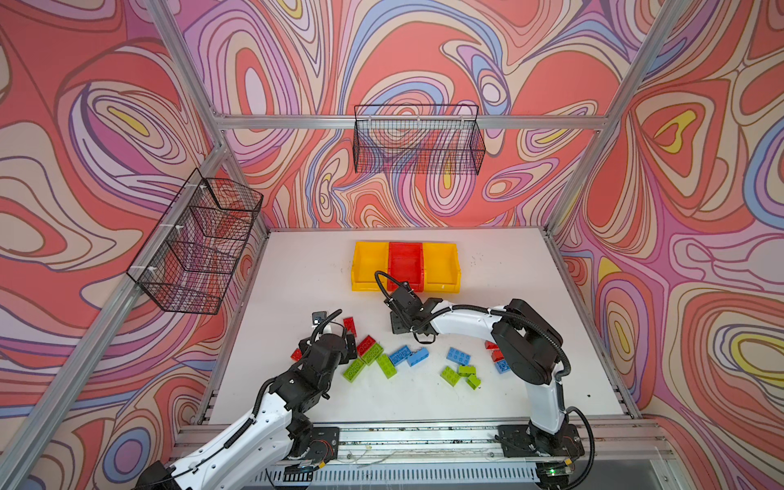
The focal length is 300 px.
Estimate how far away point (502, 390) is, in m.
0.836
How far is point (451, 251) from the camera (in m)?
1.093
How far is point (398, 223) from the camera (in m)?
1.273
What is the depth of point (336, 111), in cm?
93.2
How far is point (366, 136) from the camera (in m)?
1.000
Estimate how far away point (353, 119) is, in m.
0.901
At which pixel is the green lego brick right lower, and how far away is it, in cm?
(474, 382), 82.5 cm
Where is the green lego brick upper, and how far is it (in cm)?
(373, 352), 88.3 cm
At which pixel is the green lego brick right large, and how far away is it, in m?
(452, 377), 0.840 m
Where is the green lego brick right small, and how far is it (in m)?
(469, 370), 0.851 m
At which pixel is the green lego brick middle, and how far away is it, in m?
(388, 368), 0.859 m
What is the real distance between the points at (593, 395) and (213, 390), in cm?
106.9
